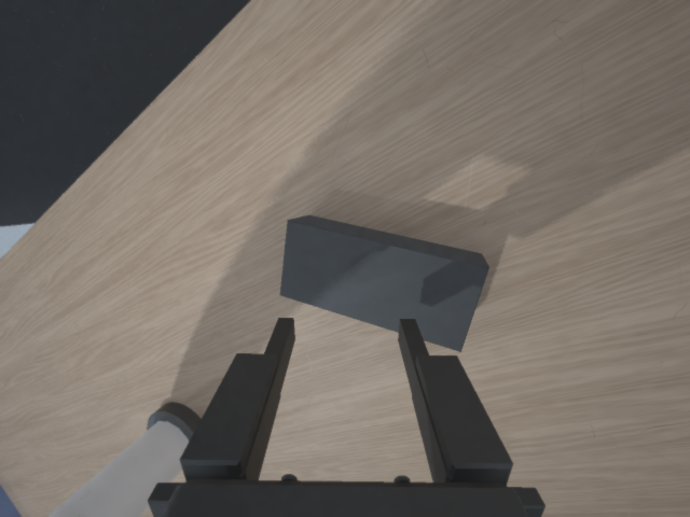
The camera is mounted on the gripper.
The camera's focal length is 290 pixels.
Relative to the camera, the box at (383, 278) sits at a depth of 0.204 meters.
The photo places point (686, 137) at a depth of 0.167 meters.
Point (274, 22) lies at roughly 0.223 meters from the camera.
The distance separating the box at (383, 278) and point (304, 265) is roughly 0.062 meters.
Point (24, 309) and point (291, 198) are 0.504 meters apart.
